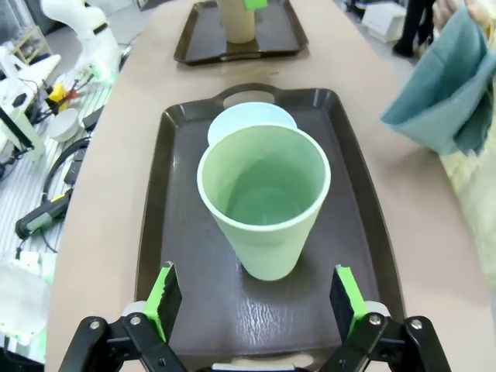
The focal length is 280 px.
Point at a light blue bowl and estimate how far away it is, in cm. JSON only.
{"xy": [243, 115], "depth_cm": 35.9}
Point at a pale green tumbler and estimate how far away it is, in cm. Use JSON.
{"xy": [264, 177], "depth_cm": 24.5}
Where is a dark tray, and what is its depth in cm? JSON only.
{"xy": [233, 314], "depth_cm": 28.0}
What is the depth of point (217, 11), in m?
0.700
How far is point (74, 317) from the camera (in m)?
0.290
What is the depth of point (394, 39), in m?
2.121
